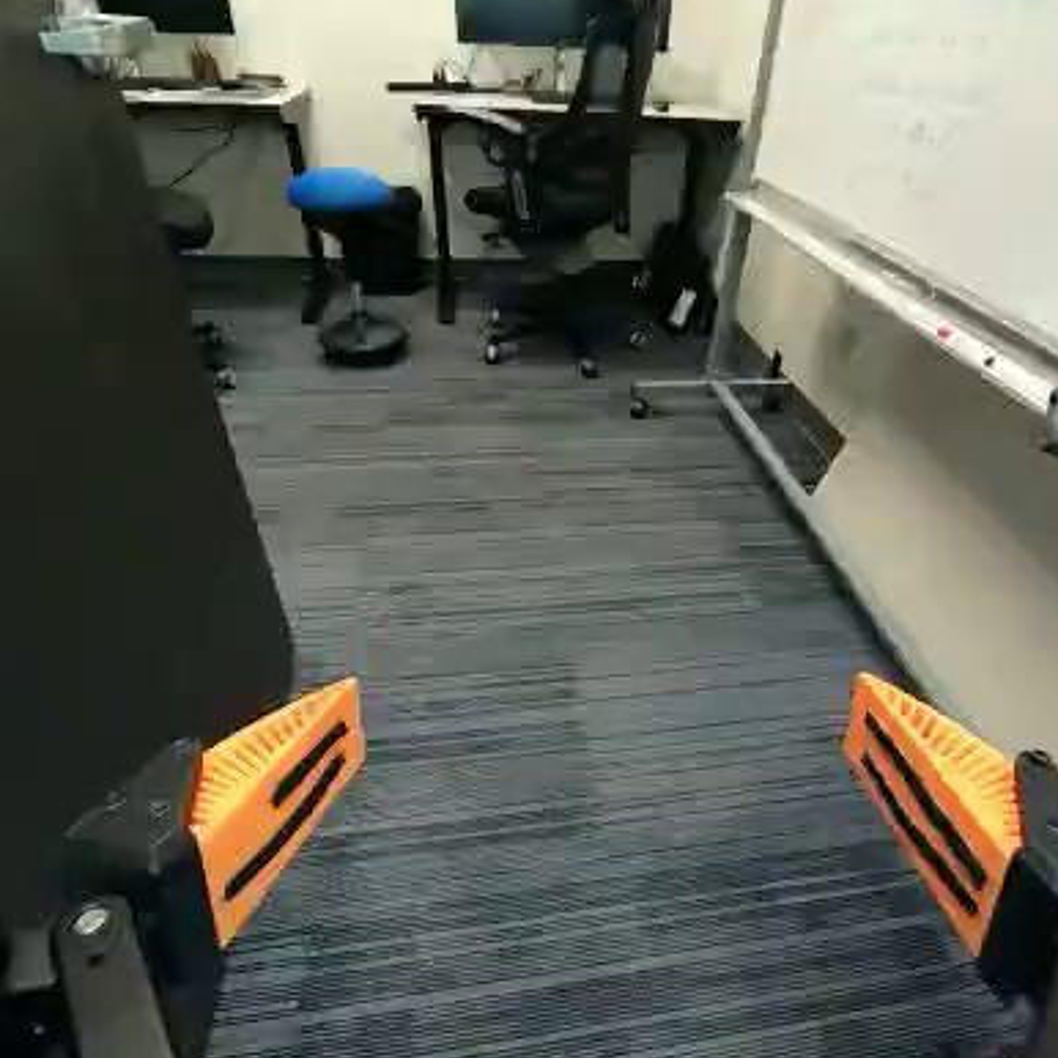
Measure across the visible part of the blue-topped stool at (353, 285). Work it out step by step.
Physical span ≈ 61.7 cm
Opposite edges: (353, 171), (353, 365)
Apparent span = 365 - 171 = 194 px
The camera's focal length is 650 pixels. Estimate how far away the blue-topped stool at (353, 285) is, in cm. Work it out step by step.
Distance = focal length × physical span / apparent span = 650 × 61.7 / 194 = 206.7 cm
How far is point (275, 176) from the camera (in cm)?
278.9
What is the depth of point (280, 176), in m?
2.792
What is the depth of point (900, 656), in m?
1.286
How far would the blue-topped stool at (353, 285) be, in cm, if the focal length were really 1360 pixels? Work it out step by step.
Distance = focal length × physical span / apparent span = 1360 × 61.7 / 194 = 432.5 cm
